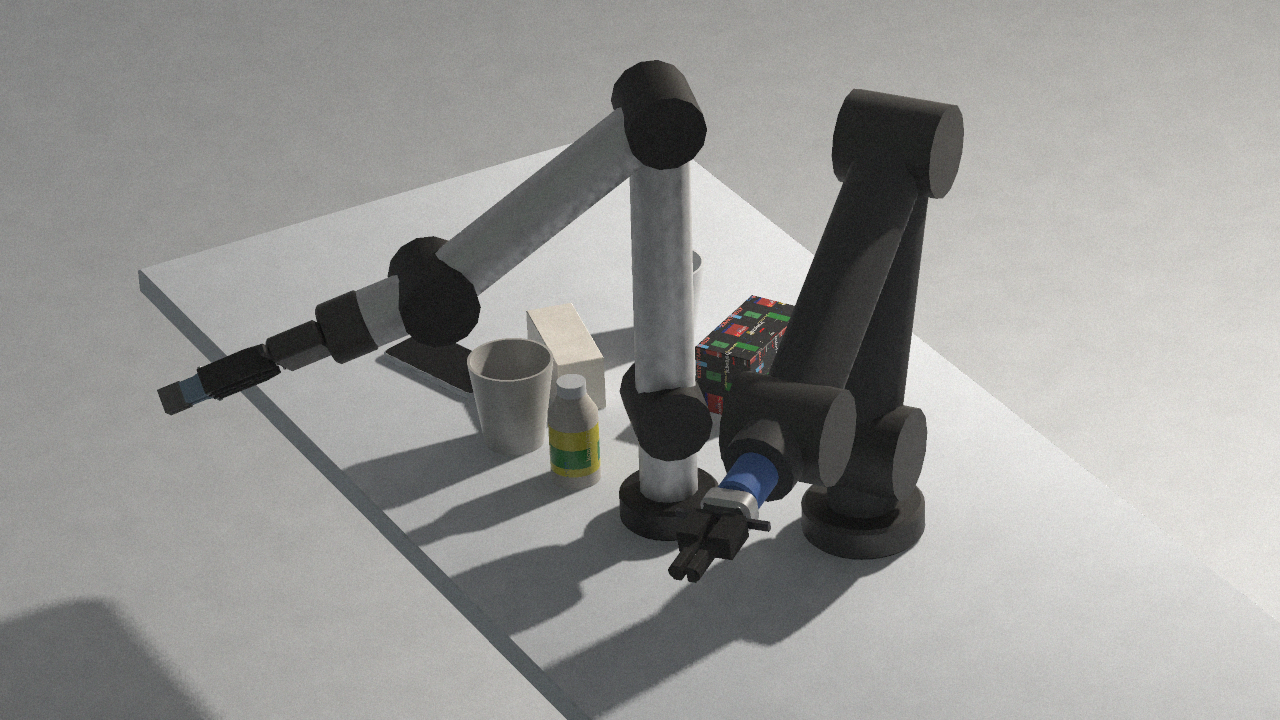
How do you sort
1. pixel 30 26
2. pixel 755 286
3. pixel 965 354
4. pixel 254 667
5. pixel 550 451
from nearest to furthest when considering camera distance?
pixel 550 451
pixel 755 286
pixel 254 667
pixel 965 354
pixel 30 26

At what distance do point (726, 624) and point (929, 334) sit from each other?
1.85 meters

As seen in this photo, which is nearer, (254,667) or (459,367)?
(459,367)

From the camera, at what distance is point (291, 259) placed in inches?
215.69

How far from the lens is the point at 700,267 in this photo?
206.59 inches

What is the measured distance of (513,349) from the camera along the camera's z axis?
16.779ft

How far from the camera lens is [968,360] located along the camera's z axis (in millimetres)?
6542

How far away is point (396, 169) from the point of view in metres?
7.07

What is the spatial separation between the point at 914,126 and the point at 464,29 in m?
2.74

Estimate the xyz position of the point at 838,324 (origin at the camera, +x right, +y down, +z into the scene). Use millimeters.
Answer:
(191, -34, 4698)

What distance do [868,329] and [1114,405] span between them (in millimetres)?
1640

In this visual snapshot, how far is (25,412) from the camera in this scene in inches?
256.54

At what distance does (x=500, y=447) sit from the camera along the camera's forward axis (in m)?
5.09

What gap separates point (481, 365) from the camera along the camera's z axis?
200.95 inches

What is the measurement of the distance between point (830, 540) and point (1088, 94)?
2419mm

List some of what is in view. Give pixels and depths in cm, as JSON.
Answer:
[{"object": "box", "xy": [569, 348], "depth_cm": 516.0}, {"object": "bottle", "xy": [573, 435], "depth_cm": 500.0}]

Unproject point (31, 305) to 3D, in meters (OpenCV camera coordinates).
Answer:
(-0.841, -0.075, 6.767)

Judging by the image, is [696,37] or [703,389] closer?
[703,389]
